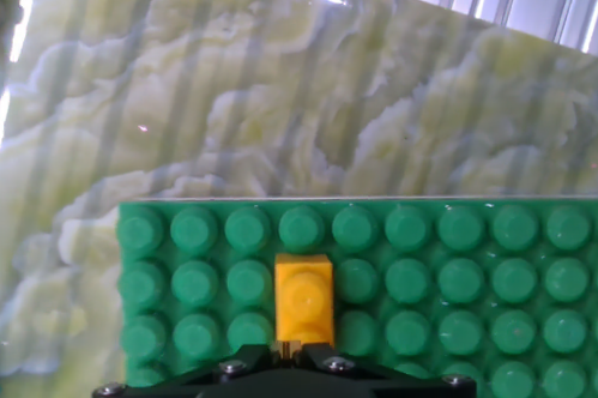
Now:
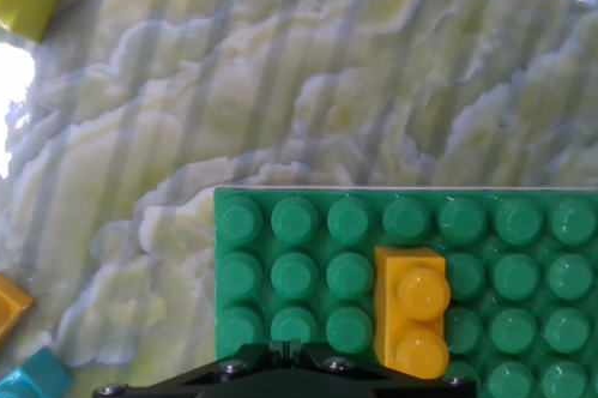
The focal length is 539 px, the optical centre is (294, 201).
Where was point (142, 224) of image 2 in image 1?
[61, 237]
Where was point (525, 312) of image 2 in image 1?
[419, 315]
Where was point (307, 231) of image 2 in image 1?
[204, 240]
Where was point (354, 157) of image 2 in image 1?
[266, 169]
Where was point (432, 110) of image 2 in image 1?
[339, 124]
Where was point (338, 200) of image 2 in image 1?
[235, 210]
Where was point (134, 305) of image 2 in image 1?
[57, 315]
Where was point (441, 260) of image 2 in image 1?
[328, 266]
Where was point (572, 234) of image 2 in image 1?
[458, 239]
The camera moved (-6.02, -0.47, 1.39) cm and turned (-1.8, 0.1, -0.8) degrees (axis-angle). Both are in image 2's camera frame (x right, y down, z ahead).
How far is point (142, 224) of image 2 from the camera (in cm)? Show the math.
Same point in image 1: (61, 237)
Lens distortion: small
Corrected for the turn = (61, 237) rotated by (1.8, -0.1, 0.8) degrees = (60, 217)
Shift in x = 60 - 142 = -82 px
Pixels from centre = 60 - 294 = -234 px
Depth = (focal length · move right - pixels from centre · move ahead) / shift = (539 · (-6.02) - (-234) · 1.39) / (-82) = (-3244.78 - (-325.26)) / (-82) = -2919.52 / (-82) = 35.6 cm
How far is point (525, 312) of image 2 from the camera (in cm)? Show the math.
Same point in image 1: (419, 315)
Lens distortion: small
Corrected for the turn = (419, 315) rotated by (1.8, -0.1, 0.8) degrees = (416, 299)
Shift in x = 416 - 525 = -109 px
Pixels from centre = 416 - 294 = 122 px
Depth = (focal length · move right - pixels from centre · move ahead) / shift = (539 · (-6.02) - 122 · 1.39) / (-109) = (-3244.78 - 169.58) / (-109) = -3414.36 / (-109) = 31.3 cm
